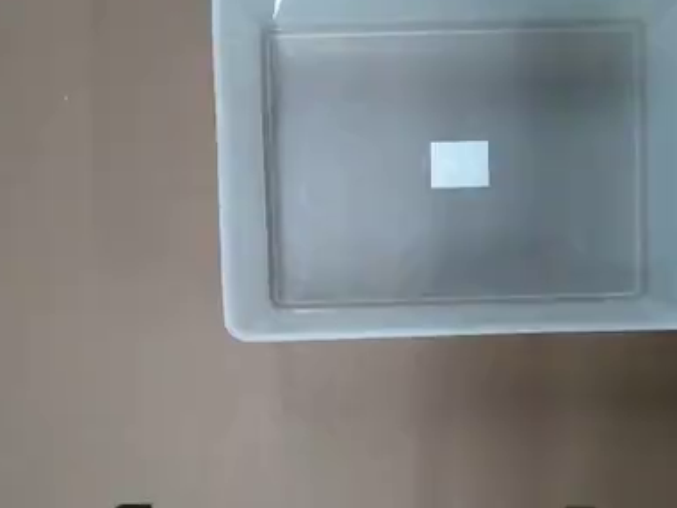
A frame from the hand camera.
Determine the physical width of the small white label seen at (460, 163). Use cm.

In reality, the small white label seen at (460, 163) is 4.4 centimeters wide.

Tell me the distance between the camera and the small white label seen at (460, 163). Use cm.

From the look of it, the small white label seen at (460, 163) is 54.8 centimeters from the camera.

